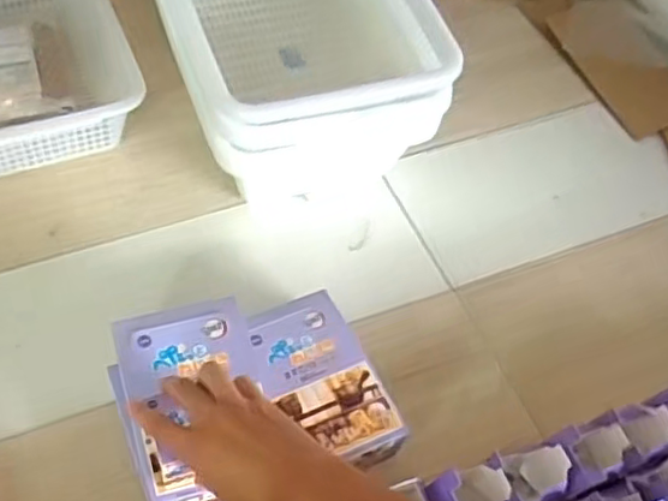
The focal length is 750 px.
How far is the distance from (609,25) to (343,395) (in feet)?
2.47

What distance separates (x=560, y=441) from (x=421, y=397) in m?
0.17

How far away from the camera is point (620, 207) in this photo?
1.02 meters

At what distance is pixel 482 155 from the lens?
1031 millimetres

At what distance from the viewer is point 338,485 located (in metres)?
0.43

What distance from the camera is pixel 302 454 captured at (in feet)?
1.53

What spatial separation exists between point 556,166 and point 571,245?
0.365ft

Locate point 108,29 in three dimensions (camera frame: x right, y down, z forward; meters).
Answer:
(-0.282, -0.273, 0.953)

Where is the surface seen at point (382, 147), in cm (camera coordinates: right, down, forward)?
(5.7, -12.4, 95.5)

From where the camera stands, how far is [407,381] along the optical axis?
2.787 feet

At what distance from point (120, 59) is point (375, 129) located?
0.32m

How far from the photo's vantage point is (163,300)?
864mm

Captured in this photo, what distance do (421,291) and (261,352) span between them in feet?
0.79

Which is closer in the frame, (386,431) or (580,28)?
(386,431)

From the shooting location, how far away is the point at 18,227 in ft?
2.88

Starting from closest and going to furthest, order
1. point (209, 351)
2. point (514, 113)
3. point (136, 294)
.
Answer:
point (209, 351) → point (136, 294) → point (514, 113)

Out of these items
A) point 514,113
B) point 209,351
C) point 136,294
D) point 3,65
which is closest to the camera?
point 209,351

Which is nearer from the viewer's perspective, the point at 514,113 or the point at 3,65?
the point at 3,65

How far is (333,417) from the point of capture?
2.364 ft

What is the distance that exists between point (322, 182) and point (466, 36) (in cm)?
39.8

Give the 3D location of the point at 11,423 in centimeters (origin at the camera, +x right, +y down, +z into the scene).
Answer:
(-34.9, 18.6, 77.1)

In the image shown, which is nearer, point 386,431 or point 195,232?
point 386,431

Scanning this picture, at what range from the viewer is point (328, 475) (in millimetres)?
443
